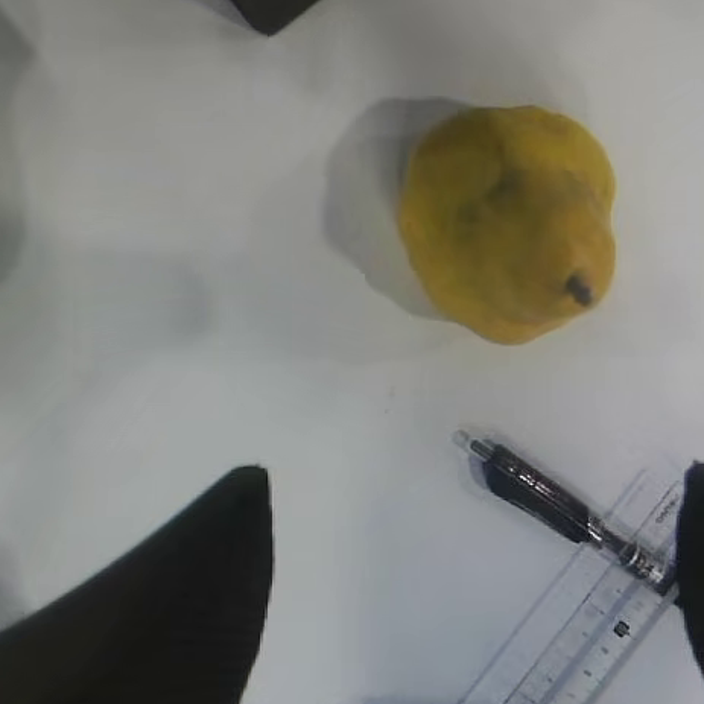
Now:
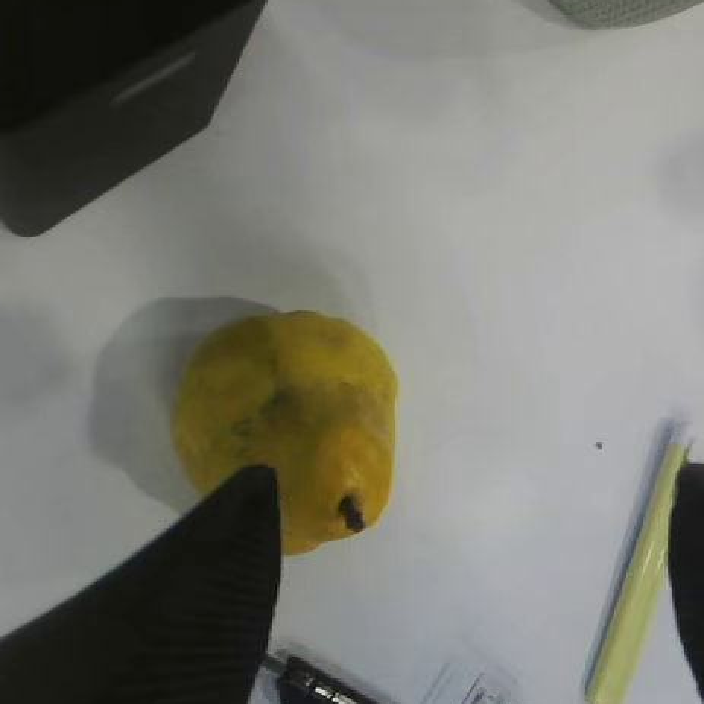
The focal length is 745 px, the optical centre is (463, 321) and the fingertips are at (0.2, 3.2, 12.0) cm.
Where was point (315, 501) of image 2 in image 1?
[542, 277]
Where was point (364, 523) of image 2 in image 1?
[591, 299]
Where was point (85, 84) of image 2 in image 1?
out of view
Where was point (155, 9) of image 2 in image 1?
out of view
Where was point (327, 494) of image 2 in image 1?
[556, 270]
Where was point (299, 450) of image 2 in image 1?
[524, 232]
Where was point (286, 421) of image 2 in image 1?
[511, 208]
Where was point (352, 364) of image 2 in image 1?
[573, 154]
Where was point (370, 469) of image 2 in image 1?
[595, 251]
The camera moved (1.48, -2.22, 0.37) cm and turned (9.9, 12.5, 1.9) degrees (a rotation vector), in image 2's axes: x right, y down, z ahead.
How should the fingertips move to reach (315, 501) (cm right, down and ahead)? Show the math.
Same point in image 1: (542, 277)
Lens distortion: small
Corrected for the turn = (542, 277) rotated by (-9.9, -12.5, -1.9) degrees = (379, 407)
Parallax in y = 407 - 501 = -94 px
Pixels from centre = 407 - 321 = 86 px
Depth = (focal length * move down - pixels from centre * move ahead) / parallax = (745 * (-2.22) - 86 * 0.37) / (-94) = (-1653.9 - 31.82) / (-94) = -1685.72 / (-94) = 17.9 cm
Right of the camera = (x - centre x) * depth / focal length = (315 - 463) * 17.9 / 745 = -3.6 cm
Down from the camera = (y - centre y) * depth / focal length = (501 - 321) * 17.9 / 745 = 4.3 cm
Offset = (right, down, depth) - fingertips = (-3.6, 4.3, 17.9) - (0.2, 3.2, 12.0) = (-3.8, 1.1, 5.9) cm
Between the fingers? no
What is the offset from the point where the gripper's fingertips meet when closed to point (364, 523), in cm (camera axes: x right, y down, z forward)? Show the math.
Same point in image 1: (591, 299)
Lens distortion: small
Corrected for the turn = (591, 299) rotated by (-9.9, -12.5, -1.9) degrees = (429, 427)
Parallax in y = 427 - 523 = -96 px
Pixels from centre = 427 - 321 = 106 px
Depth = (focal length * move down - pixels from centre * move ahead) / parallax = (745 * (-2.22) - 106 * 0.37) / (-96) = (-1653.9 - 39.22) / (-96) = -1693.12 / (-96) = 17.6 cm
Right of the camera = (x - centre x) * depth / focal length = (364 - 463) * 17.6 / 745 = -2.3 cm
Down from the camera = (y - centre y) * depth / focal length = (523 - 321) * 17.6 / 745 = 4.8 cm
Offset = (right, down, depth) - fingertips = (-2.3, 4.8, 17.6) - (0.2, 3.2, 12.0) = (-2.5, 1.6, 5.6) cm
Between the fingers? no
